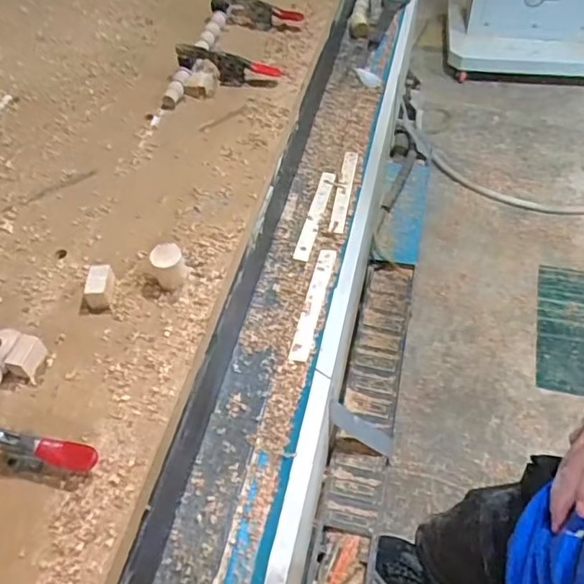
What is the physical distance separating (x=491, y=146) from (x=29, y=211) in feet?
6.594

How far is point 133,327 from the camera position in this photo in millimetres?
673

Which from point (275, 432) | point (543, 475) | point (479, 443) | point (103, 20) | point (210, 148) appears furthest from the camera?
point (479, 443)

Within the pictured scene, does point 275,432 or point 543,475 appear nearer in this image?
point 543,475

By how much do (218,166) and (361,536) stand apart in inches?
32.95

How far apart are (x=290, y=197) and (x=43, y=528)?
652 millimetres

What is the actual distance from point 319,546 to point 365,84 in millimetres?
1011

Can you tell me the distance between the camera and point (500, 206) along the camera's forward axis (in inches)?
82.78

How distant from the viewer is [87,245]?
2.496 ft

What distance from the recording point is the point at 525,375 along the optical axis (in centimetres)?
164.3

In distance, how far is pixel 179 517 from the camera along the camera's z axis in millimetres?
671

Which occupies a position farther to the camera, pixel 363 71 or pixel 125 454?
pixel 363 71

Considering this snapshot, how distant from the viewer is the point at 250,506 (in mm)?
678

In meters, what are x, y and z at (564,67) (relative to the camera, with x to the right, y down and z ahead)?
(1.235, -1.019, 2.527)

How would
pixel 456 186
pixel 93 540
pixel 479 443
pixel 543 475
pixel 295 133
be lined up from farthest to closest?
pixel 456 186 > pixel 479 443 > pixel 295 133 > pixel 543 475 > pixel 93 540

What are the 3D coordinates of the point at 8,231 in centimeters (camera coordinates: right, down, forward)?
(-37.8, -8.1, 78.5)

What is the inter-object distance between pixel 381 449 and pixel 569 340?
0.772 metres

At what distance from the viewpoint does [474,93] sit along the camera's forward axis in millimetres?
2661

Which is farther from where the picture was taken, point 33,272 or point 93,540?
point 33,272

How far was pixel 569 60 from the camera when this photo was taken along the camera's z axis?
250.5 cm

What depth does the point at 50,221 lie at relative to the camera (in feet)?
2.603

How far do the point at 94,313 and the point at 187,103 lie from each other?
44.1 cm

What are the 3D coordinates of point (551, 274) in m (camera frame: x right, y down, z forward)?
(0.870, -0.059, 1.872)
